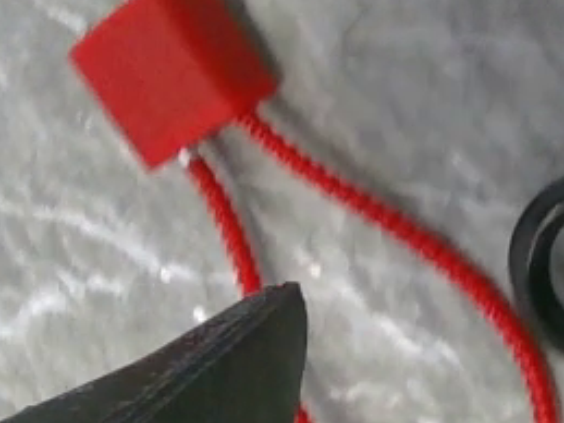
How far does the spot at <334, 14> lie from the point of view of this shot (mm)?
~201 mm

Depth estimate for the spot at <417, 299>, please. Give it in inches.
~8.3 in

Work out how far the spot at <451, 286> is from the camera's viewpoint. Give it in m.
~0.204 m

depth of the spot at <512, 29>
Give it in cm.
~18.0 cm

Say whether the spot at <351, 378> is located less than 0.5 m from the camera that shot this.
yes

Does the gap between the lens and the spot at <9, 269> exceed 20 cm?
yes

